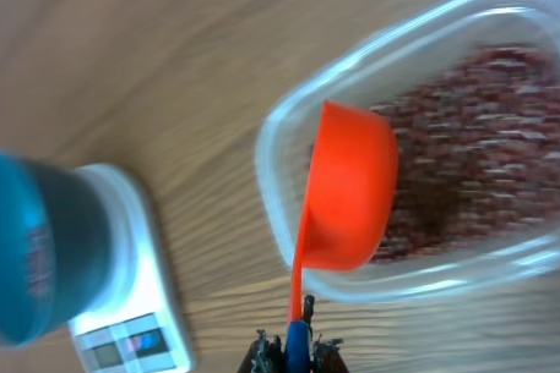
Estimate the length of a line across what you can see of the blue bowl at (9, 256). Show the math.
Actual size: about 13.8 cm
Edges: (13, 156), (57, 327)
Size in the image = sqrt((57 - 13)^2 + (327 - 156)^2) = 177 px
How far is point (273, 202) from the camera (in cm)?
21.7
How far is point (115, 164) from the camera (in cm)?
40.9
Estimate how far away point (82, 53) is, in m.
0.428
